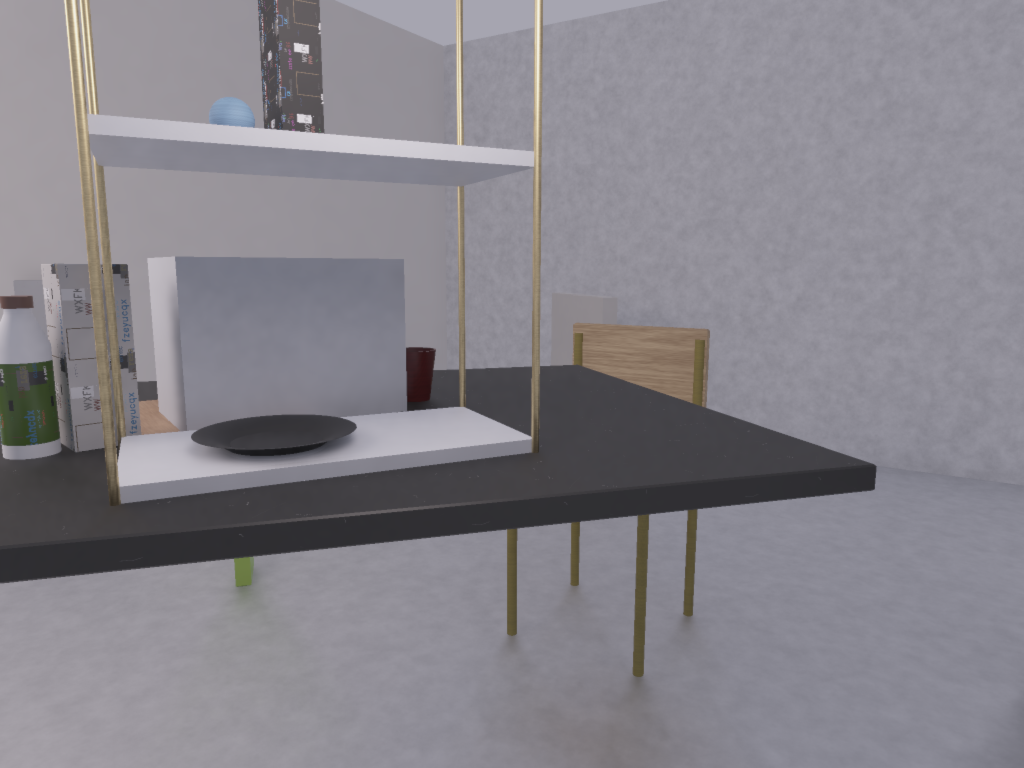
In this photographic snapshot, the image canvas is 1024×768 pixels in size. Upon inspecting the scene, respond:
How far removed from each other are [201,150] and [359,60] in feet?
13.095

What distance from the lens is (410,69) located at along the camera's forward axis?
4.613 meters

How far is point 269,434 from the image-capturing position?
0.820 metres

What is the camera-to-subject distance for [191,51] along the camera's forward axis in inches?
131.92

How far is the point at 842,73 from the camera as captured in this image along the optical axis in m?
3.613

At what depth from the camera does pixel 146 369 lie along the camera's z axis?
10.833ft

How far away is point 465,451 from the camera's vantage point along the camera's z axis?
78.4cm

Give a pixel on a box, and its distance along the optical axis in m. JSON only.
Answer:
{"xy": [81, 353], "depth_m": 0.805}

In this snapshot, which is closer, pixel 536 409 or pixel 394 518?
pixel 394 518

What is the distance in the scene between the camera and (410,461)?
2.484 feet

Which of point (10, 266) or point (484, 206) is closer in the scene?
point (10, 266)

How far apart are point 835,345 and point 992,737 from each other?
2509 millimetres

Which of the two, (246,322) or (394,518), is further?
(246,322)

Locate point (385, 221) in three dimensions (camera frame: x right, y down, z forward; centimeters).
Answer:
(-79.9, -102.6, 454.2)

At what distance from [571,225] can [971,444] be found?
249.2 centimetres

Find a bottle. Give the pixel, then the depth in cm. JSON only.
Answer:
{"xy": [26, 384], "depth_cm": 77.7}

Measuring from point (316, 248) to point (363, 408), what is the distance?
10.826 feet

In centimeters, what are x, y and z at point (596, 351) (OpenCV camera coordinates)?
(25.7, -9.9, 218.9)

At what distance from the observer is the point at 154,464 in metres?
0.709
